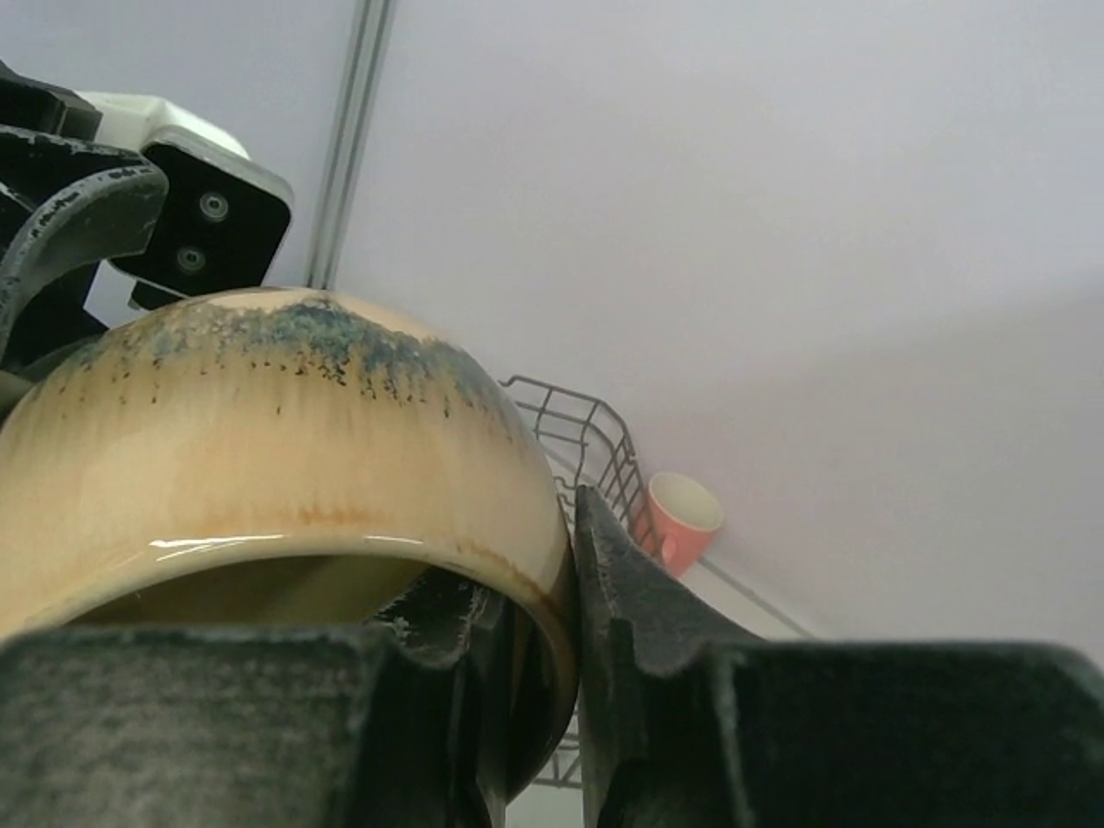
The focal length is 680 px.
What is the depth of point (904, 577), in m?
0.689
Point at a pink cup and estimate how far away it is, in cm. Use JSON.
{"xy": [687, 516], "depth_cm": 70.7}
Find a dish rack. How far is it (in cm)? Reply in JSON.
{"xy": [583, 435], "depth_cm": 82.3}
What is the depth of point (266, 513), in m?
0.079
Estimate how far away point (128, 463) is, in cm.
8.3
